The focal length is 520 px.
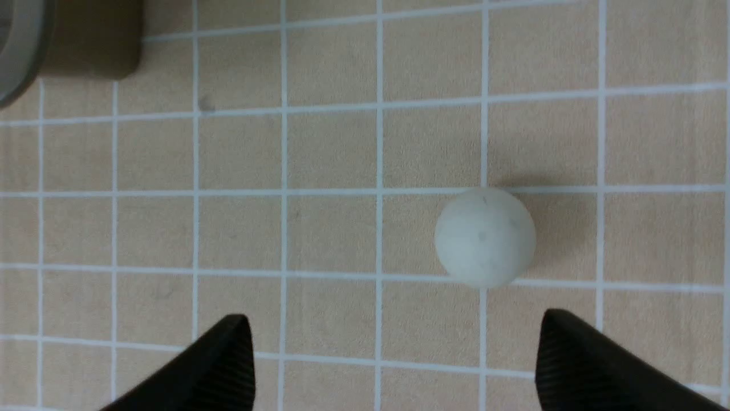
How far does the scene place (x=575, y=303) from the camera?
0.708 ft

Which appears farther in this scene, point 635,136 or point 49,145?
point 49,145

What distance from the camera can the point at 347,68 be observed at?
0.239 meters

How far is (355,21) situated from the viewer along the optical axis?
23.8 centimetres

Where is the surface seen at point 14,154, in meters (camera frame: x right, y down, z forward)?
(-0.196, -0.032, 0.281)

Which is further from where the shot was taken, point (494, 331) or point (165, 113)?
point (165, 113)

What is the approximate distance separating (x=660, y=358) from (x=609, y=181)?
74 mm

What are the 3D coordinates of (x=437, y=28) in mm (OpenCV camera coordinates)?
(27, -82, 229)

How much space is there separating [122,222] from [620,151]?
23.8 centimetres

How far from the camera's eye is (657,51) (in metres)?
0.209

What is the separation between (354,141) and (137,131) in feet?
0.374

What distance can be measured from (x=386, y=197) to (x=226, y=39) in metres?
0.111

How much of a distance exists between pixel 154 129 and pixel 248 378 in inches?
7.36

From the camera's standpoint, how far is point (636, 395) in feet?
0.257

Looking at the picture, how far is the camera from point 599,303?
21.3cm

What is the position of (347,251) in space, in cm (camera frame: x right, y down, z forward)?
(-1.3, 1.7, 23.9)

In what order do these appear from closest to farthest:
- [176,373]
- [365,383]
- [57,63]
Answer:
[176,373], [57,63], [365,383]

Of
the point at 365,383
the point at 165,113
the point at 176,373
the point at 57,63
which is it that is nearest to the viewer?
the point at 176,373

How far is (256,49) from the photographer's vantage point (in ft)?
0.815

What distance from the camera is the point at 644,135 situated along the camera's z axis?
8.26 inches

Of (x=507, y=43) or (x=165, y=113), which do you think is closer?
(x=507, y=43)

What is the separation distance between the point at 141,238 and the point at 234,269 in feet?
0.174

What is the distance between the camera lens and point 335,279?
24.0 centimetres
